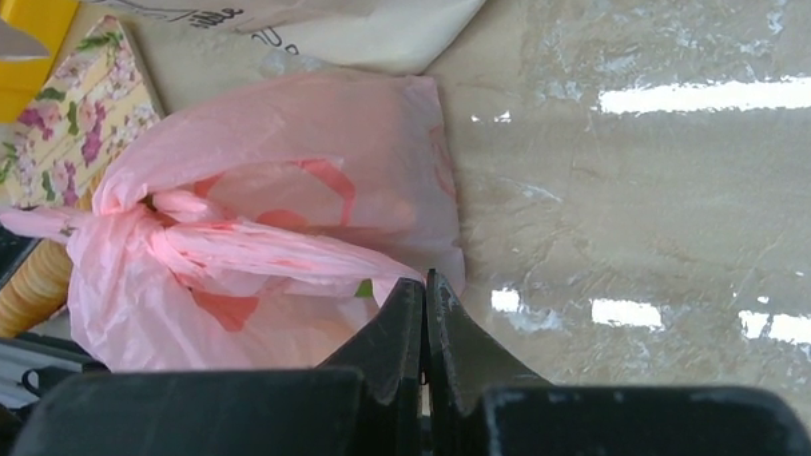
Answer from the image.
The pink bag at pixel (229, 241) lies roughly 9.6 cm from the fingertips.
